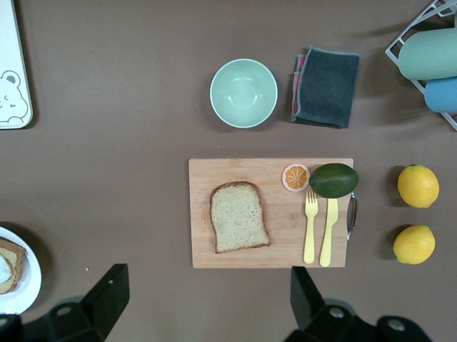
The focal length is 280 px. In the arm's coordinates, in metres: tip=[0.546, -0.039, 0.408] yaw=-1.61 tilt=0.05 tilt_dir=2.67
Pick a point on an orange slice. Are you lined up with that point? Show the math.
Orange slice: pixel (295, 174)
Going straight down, the gripper lands at: (226, 170)
Offset right in the image: about 0.138 m
Offset up in the image: about -0.009 m
Image right, in the arm's axes = (cos(yaw), sin(yaw)) = (cos(-1.61), sin(-1.61)) = (-0.039, -0.999)
Image up, in the arm's axes = (-sin(yaw), cos(yaw)) = (0.999, -0.039)
Move = offset right * image right + offset up * image up = 0.138 * (-0.039, -0.999) + (-0.009) * (0.999, -0.039) = (-0.014, -0.138) m
New position = tip + move = (0.546, -0.039) + (-0.014, -0.138) = (0.532, -0.177) m
Distance to move = sqrt((-0.014)^2 + (-0.138)^2) = 0.139 m
Lined up (within 0.02 m)? 0.139 >= 0.02, so no
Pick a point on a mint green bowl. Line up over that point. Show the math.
Mint green bowl: pixel (243, 90)
Going straight down, the gripper lands at: (226, 170)
Offset right in the image: about 0.035 m
Offset up in the image: about 0.155 m
Image right, in the arm's axes = (cos(yaw), sin(yaw)) = (cos(-1.61), sin(-1.61)) = (-0.039, -0.999)
Image up, in the arm's axes = (-sin(yaw), cos(yaw)) = (0.999, -0.039)
Move = offset right * image right + offset up * image up = 0.035 * (-0.039, -0.999) + 0.155 * (0.999, -0.039) = (0.153, -0.041) m
New position = tip + move = (0.546, -0.039) + (0.153, -0.041) = (0.699, -0.080) m
Distance to move = sqrt(0.153^2 + (-0.041)^2) = 0.158 m
Already lined up (within 0.02 m)? 0.158 >= 0.02, so no
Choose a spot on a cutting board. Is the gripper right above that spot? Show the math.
Cutting board: pixel (283, 204)
Going straight down, the gripper lands at: (226, 170)
Offset right in the image: about 0.115 m
Offset up in the image: about -0.072 m
Image right, in the arm's axes = (cos(yaw), sin(yaw)) = (cos(-1.61), sin(-1.61)) = (-0.039, -0.999)
Image up, in the arm's axes = (-sin(yaw), cos(yaw)) = (0.999, -0.039)
Move = offset right * image right + offset up * image up = 0.115 * (-0.039, -0.999) + (-0.072) * (0.999, -0.039) = (-0.076, -0.112) m
New position = tip + move = (0.546, -0.039) + (-0.076, -0.112) = (0.470, -0.151) m
Distance to move = sqrt((-0.076)^2 + (-0.112)^2) = 0.135 m
Lined up (within 0.02 m)? 0.135 >= 0.02, so no
